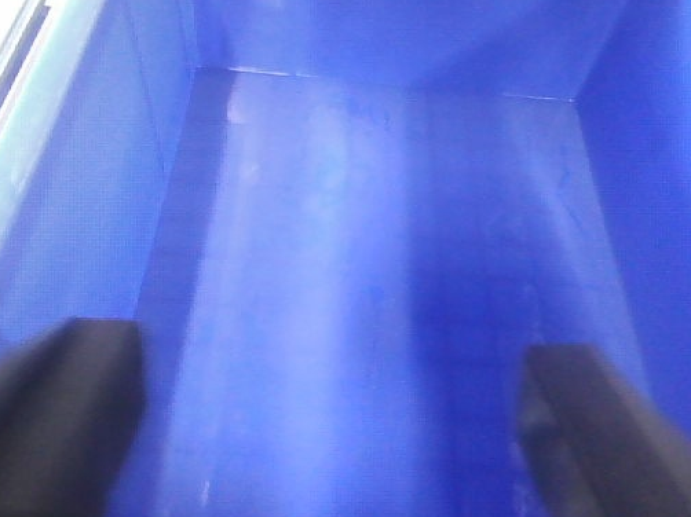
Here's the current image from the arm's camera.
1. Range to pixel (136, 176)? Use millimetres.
390mm
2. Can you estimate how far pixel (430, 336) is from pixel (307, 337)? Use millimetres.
75mm
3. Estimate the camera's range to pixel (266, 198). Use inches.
18.4in
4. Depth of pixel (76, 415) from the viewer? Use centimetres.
9.0cm
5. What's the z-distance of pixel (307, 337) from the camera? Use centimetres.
40.9cm
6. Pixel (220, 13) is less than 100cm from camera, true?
yes
